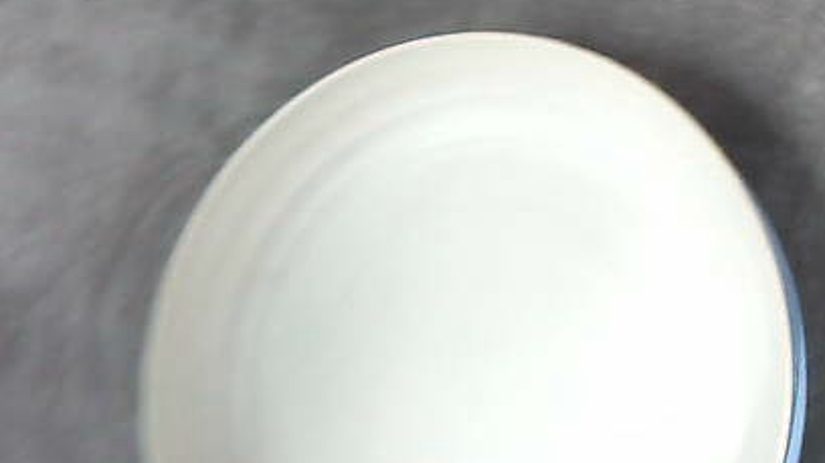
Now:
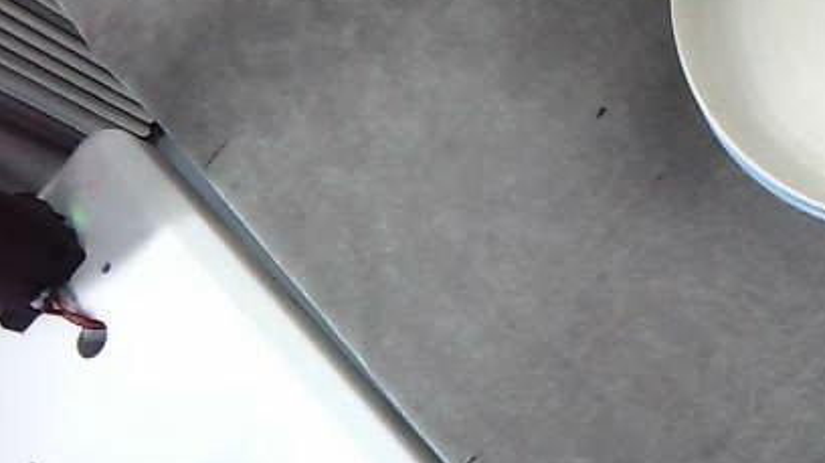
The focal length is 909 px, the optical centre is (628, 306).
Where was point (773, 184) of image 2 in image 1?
out of view
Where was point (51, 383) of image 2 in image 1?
out of view
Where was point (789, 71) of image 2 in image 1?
out of view
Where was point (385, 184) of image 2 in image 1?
out of view
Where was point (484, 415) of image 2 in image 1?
out of view
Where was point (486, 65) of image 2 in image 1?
out of view
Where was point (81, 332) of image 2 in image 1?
out of view
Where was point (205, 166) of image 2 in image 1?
out of view
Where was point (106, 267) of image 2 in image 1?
out of view
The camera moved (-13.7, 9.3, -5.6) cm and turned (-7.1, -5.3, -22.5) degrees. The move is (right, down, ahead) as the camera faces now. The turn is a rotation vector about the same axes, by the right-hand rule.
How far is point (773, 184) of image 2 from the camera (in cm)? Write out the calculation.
Match in image 1: out of view, so can't triangulate
Depth by eye: about 32.9 cm
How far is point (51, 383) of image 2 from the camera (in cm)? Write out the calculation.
Match in image 1: out of view, so can't triangulate
Depth by eye: about 45.7 cm
